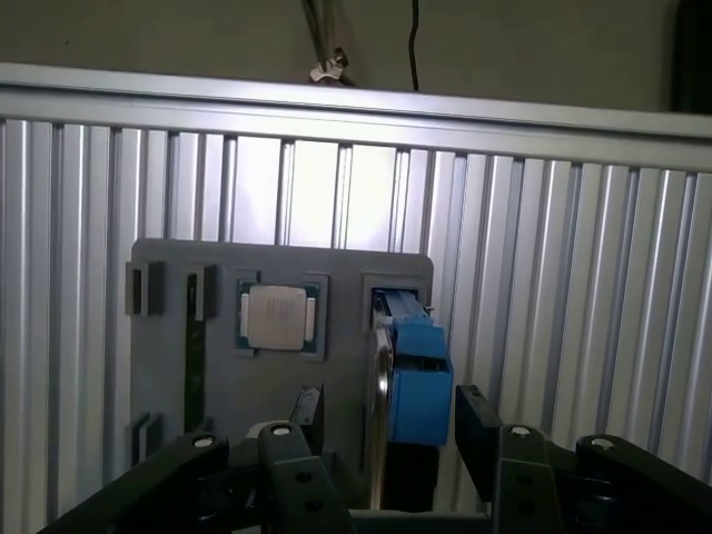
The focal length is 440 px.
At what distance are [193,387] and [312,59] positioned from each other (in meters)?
0.963

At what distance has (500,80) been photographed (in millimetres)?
1060

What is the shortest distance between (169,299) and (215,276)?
0.121ft

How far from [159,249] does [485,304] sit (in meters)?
0.228

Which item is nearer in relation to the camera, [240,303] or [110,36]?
[240,303]

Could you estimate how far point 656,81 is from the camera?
1.069m

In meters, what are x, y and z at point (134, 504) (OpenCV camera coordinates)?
(-0.041, 0.043, 0.080)

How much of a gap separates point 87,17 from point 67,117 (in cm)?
102.4

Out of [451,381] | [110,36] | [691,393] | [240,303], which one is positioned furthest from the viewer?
[110,36]

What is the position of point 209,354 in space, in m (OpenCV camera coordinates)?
(-0.102, 0.057, 0.304)

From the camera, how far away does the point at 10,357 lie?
314 mm

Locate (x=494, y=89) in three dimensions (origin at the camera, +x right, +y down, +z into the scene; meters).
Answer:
(0.334, -0.443, 1.060)

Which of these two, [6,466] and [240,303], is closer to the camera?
[240,303]

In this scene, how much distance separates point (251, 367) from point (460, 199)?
185mm

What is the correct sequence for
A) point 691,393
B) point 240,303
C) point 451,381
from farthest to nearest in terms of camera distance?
point 691,393 > point 240,303 > point 451,381

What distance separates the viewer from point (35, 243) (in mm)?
307

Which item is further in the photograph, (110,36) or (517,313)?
(110,36)

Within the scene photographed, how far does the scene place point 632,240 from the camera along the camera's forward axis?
305mm

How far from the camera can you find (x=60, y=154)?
0.304m

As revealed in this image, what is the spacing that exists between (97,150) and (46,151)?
0.036 m

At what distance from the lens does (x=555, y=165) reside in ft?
0.985

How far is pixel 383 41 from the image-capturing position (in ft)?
3.432

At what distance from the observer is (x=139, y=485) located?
85 mm
